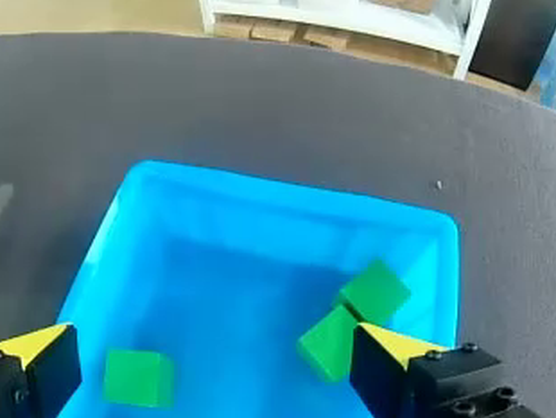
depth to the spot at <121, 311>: 19.8 cm
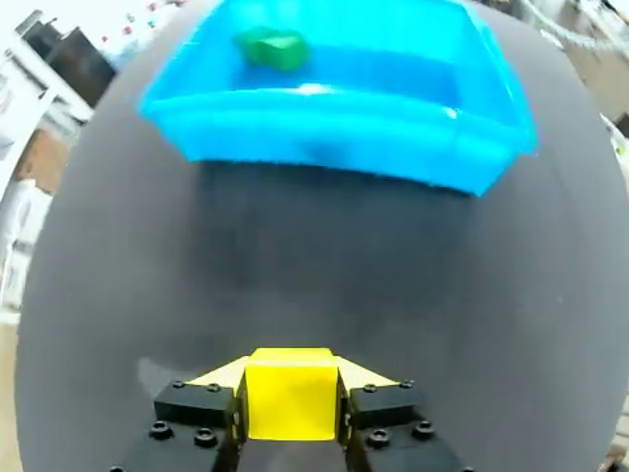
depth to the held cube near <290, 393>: 8.9 cm
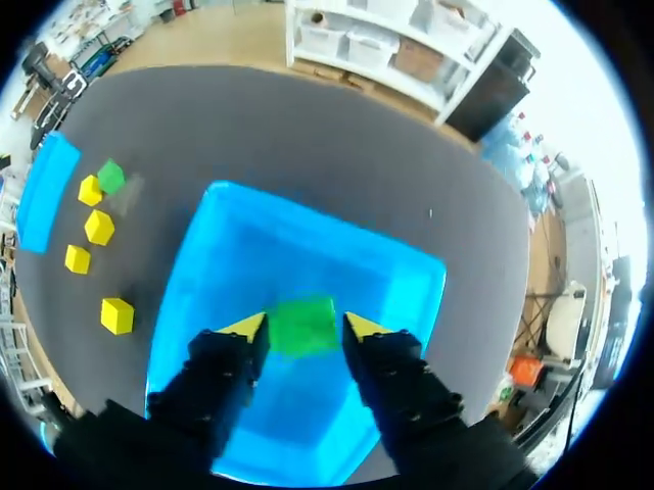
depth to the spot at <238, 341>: 8.2 cm
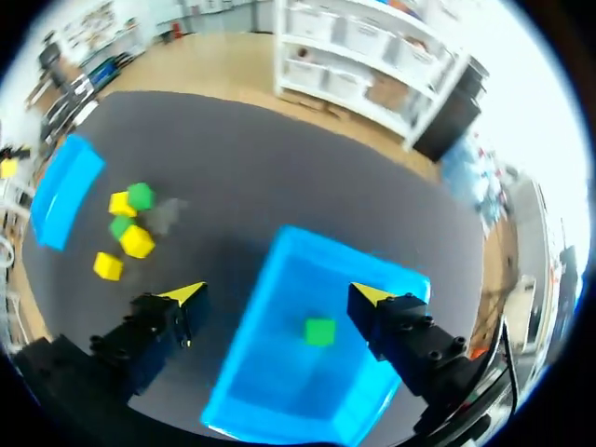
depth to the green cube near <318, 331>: 18.5 cm
